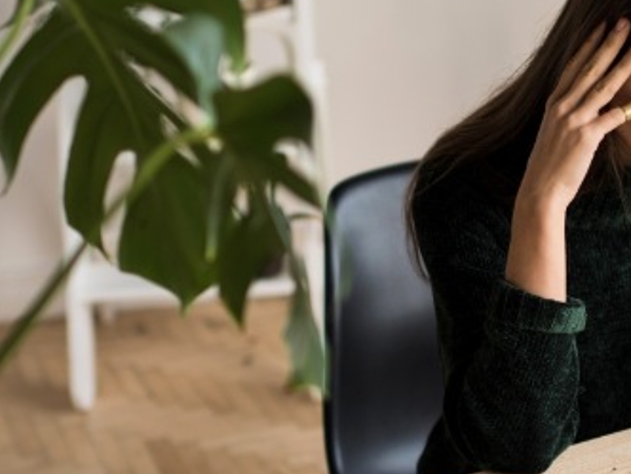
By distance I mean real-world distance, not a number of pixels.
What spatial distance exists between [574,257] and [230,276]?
945mm

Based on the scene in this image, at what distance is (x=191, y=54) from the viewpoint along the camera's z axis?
74cm

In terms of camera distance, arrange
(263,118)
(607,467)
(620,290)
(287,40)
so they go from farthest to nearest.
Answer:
(287,40) → (620,290) → (607,467) → (263,118)

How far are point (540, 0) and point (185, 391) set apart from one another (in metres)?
1.16

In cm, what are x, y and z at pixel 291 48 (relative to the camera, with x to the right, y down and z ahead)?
(-5, -37, 320)

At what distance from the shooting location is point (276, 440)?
3123 mm

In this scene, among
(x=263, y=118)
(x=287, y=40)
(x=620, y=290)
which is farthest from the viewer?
(x=287, y=40)

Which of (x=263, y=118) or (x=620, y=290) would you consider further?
(x=620, y=290)

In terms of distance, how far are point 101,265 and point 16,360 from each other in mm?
383

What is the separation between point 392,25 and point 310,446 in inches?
39.2

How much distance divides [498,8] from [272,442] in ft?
3.67

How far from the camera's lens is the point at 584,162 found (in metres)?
1.56

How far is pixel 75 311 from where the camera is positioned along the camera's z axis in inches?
127

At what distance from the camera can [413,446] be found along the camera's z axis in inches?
77.2

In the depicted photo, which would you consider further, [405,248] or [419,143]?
[419,143]

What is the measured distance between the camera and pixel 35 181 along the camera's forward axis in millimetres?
3621

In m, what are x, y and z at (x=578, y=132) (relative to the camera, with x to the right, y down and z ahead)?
(0.26, -0.10, 1.56)

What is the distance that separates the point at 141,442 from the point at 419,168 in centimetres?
154

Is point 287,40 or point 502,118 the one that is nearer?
point 502,118

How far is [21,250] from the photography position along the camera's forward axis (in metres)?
3.71

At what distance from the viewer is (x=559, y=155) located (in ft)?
5.14

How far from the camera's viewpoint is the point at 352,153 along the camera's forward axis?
3670 millimetres

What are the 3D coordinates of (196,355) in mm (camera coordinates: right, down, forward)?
(-259, 258, 3537)
